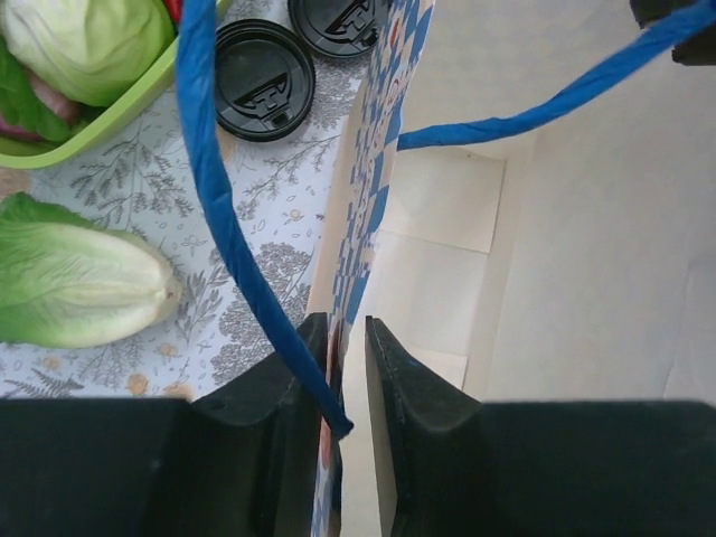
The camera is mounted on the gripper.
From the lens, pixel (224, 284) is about 40.2 cm away.
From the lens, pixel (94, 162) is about 38.0 cm away.
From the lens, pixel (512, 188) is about 40.3 cm away.
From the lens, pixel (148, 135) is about 37.9 cm away.
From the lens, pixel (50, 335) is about 32.0 cm away.
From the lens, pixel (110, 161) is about 38.0 cm away.
